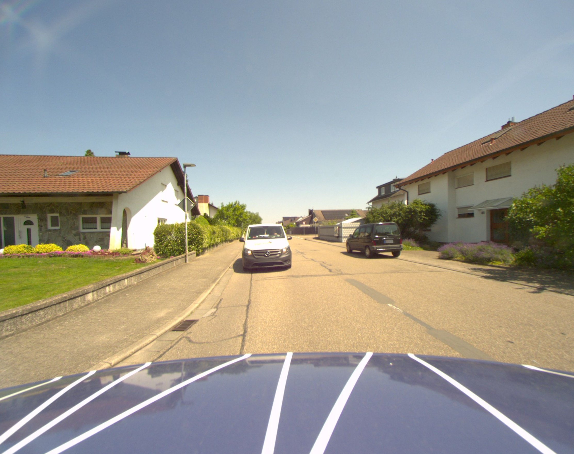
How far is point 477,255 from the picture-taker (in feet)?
30.1

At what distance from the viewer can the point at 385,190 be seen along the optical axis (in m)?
36.4

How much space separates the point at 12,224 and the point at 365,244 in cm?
1989

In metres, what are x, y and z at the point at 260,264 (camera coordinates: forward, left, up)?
(8.37, 0.93, -1.34)

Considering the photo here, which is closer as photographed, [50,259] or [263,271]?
[263,271]

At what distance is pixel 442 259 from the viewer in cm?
1057

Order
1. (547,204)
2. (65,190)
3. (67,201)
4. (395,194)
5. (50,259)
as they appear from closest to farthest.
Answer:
(547,204), (50,259), (65,190), (67,201), (395,194)

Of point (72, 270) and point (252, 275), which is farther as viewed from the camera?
point (72, 270)

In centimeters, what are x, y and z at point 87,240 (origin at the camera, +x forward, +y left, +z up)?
(1395, 1168, -82)

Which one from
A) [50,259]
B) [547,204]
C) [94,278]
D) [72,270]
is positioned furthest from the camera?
[50,259]

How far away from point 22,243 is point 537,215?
77.1 feet

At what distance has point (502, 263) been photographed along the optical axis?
839cm

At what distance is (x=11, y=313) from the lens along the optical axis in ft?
16.8

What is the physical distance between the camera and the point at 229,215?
40408mm

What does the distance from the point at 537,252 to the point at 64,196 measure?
20650 mm

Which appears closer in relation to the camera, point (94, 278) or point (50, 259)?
point (94, 278)

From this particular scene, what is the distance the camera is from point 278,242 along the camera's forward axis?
9249 mm

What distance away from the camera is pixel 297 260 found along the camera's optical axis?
12.3 meters

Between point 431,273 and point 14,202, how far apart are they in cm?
2150

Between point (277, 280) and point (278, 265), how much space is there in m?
0.78

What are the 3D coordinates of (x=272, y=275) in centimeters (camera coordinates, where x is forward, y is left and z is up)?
(866, 53, -179)

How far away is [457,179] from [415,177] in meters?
3.80

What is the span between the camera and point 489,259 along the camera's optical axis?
8.72 meters
